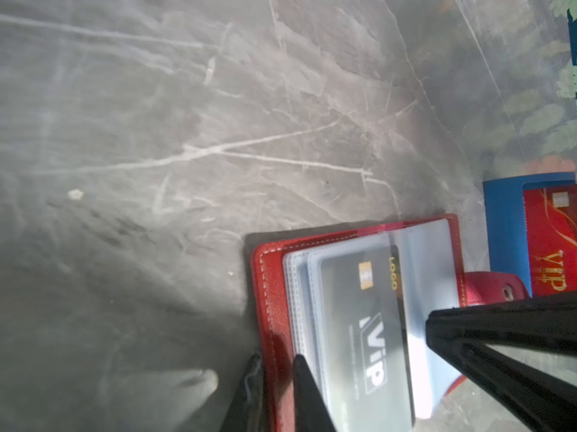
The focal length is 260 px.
(1) fingertips to the glossy red card near (x=570, y=238), forward component along the tool axis only? Reply in plain English.
Solution: That'd be 10.5 cm.
(2) how much to nudge the hand left or right for the glossy red card near (x=570, y=238)
Reply in plain English.
Solution: 21.7 cm right, approximately.
(3) How far is the small blue tray near (x=502, y=230) laterally from where the fingertips are? Reply in plain English.
Solution: 17.7 cm right, more or less.
(4) How far back from the lens is the small blue tray near (x=502, y=230)? Reply in plain English.
Solution: I'd estimate 20.7 cm.
